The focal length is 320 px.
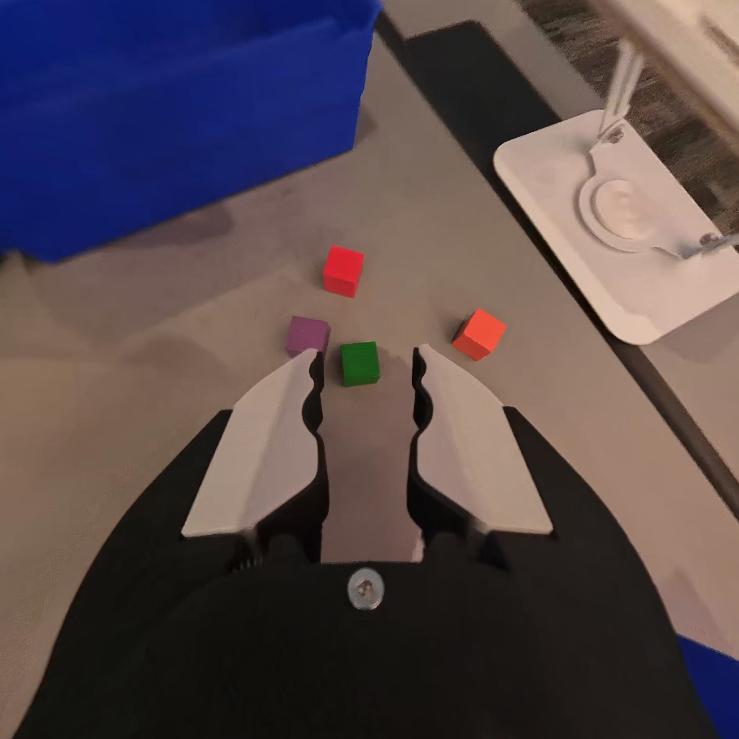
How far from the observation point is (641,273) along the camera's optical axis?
27.9cm

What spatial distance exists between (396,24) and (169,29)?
0.228m

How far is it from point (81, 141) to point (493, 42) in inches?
16.30

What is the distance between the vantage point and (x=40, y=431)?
0.209 meters

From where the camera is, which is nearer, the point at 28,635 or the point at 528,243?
the point at 28,635

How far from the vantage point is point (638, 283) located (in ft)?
0.907

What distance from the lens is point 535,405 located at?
0.244 m

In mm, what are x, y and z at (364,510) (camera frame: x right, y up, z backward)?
(-2, -96, -214)

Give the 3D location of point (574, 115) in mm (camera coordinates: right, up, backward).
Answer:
(216, 266, -327)

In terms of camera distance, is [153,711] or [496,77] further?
[496,77]

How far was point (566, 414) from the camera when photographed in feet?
0.803

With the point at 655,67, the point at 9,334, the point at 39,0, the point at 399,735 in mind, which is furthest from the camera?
the point at 39,0

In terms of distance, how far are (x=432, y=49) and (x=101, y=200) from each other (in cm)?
35.7

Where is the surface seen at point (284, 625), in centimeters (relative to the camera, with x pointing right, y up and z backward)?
(-1.2, -3.7, -4.6)

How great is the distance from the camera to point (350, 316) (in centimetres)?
24.9

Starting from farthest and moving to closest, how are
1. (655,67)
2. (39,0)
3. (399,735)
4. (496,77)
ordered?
1. (496,77)
2. (39,0)
3. (655,67)
4. (399,735)

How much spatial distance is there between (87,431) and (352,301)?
0.665ft

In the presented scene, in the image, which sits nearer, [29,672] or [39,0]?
[29,672]

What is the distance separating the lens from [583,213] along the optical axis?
28.4cm

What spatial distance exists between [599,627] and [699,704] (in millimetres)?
12

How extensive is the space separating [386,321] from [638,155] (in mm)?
314

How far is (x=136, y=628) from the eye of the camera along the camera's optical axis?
0.162 ft

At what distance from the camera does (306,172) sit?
281 mm
